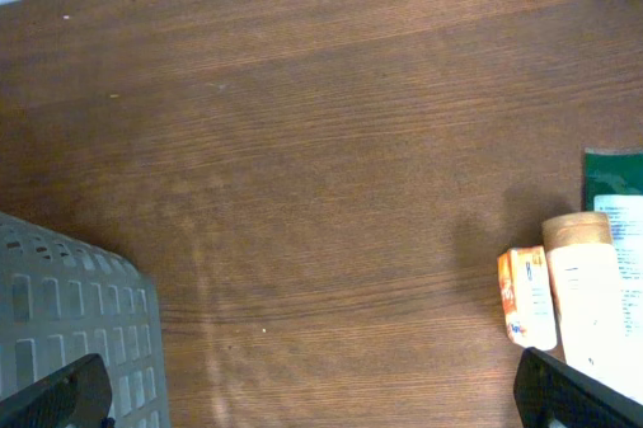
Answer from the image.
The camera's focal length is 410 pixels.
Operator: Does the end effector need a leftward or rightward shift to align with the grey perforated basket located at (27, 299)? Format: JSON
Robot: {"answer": "left"}
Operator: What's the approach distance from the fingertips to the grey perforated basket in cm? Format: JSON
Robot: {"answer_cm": 11}
